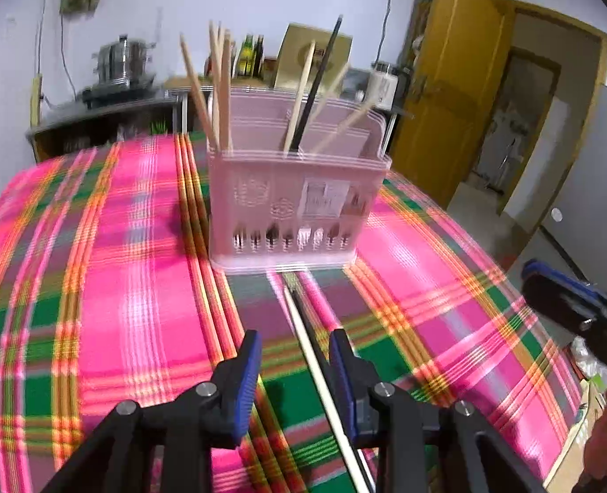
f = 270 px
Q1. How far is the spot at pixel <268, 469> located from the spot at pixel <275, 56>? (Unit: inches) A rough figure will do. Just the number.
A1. 63

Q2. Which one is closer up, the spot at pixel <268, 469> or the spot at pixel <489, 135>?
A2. spot at pixel <268, 469>

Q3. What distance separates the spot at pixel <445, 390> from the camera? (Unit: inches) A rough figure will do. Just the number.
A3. 7

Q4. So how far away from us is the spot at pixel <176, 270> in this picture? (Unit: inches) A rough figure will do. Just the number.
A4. 9

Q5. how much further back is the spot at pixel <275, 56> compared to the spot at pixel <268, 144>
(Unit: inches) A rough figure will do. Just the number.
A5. 39

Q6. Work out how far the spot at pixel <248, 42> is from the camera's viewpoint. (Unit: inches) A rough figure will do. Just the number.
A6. 43

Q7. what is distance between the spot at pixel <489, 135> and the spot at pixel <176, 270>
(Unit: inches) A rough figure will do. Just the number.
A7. 151

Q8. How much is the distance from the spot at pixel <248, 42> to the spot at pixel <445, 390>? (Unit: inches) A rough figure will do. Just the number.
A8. 61

